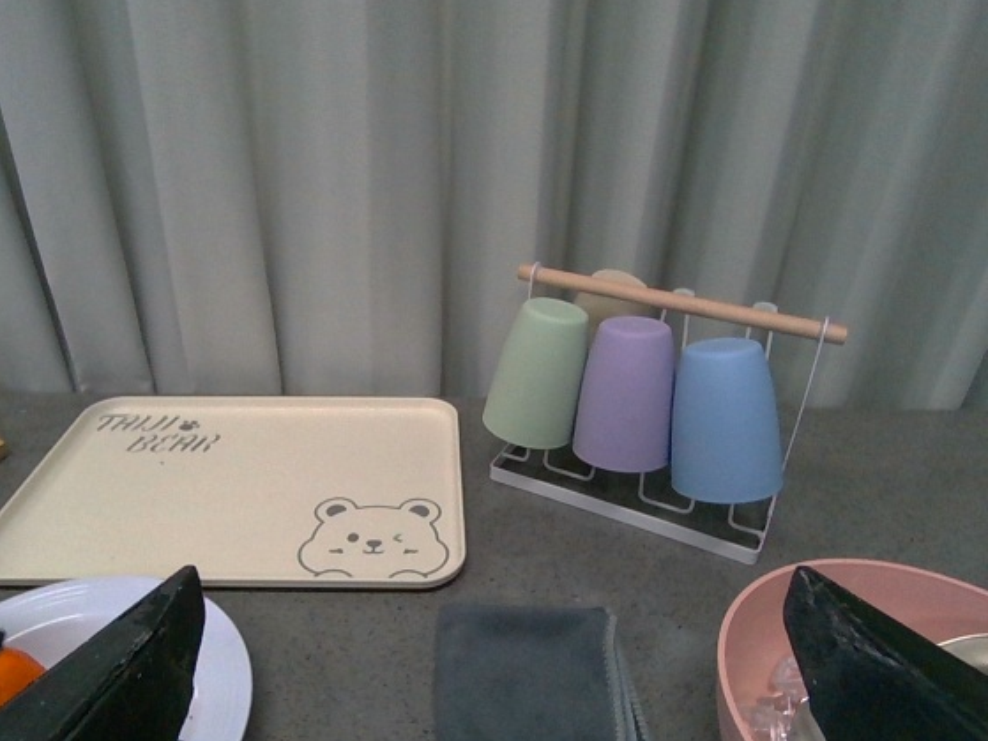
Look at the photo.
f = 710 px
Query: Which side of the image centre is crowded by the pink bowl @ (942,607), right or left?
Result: right
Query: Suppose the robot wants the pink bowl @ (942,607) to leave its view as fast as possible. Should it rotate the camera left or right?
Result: left
